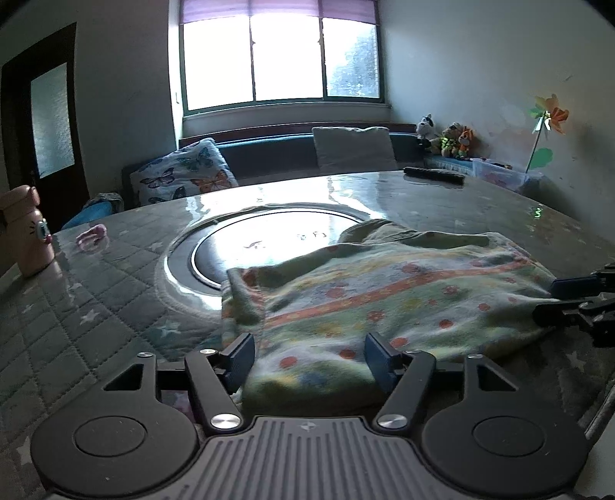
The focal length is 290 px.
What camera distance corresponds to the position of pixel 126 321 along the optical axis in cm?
21.9

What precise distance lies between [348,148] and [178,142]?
4.250 feet

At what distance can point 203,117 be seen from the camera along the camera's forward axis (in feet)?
7.27

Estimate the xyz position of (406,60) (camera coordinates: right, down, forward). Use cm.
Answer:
(94.7, -205.9, 212.8)

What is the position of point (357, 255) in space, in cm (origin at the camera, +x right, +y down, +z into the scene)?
(4.5, -1.4, 26.7)

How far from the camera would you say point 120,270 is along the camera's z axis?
1.012ft

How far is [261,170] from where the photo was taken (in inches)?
73.73

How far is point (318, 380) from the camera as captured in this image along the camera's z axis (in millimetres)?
135

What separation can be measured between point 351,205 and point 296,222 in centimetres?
11.2

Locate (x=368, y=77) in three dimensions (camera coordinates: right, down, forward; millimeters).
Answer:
(638, -2111, 2566)

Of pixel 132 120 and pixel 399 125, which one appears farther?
pixel 399 125

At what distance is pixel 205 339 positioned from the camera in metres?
0.20

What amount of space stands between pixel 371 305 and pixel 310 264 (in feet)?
0.26

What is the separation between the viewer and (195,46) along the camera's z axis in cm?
195.5

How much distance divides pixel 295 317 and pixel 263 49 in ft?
9.81

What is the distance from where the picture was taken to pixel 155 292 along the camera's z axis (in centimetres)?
26.1

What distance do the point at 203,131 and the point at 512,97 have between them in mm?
2530

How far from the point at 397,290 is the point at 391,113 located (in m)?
3.11

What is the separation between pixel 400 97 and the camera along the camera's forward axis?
2433 mm

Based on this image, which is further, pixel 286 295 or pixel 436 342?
pixel 286 295

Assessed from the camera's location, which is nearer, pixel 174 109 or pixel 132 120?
pixel 132 120

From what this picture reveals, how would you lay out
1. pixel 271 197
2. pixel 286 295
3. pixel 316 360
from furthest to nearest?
pixel 271 197 → pixel 286 295 → pixel 316 360

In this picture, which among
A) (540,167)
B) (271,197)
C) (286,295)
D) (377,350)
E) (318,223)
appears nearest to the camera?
(377,350)
